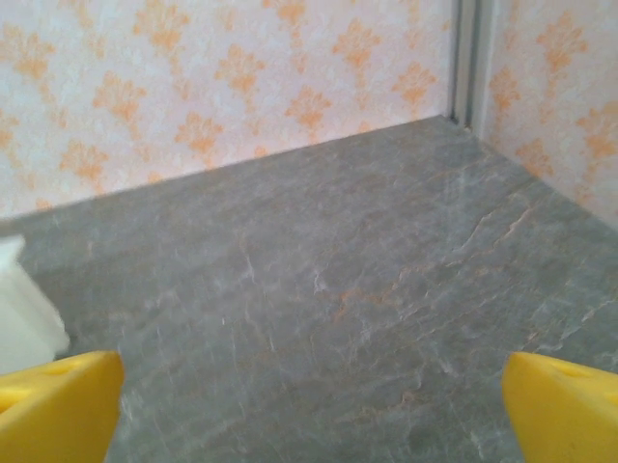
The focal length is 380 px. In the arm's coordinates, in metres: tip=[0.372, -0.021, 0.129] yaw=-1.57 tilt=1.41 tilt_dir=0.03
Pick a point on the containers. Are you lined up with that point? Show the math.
Containers: pixel (24, 318)
Spot straight below the gripper: below the image
Error right in the image ≈ -0.195 m
Error up in the image ≈ 0.102 m
Image right, in the arm's axes = (cos(yaw), sin(yaw)) = (cos(-1.57), sin(-1.57)) = (0.001, -1.000)
Image up, in the arm's axes = (-sin(yaw), cos(yaw)) = (1.000, 0.001)
Move = error right × image right + error up × image up = -0.195 × (0.001, -1.000) + 0.102 × (1.000, 0.001) = (0.102, 0.195) m
New position = tip + move = (0.372, -0.021) + (0.102, 0.195) = (0.474, 0.174) m
Distance to move = √(0.102² + 0.195²) = 0.220 m
Lined up (within 0.02 m)? 0.220 ≥ 0.02, so no
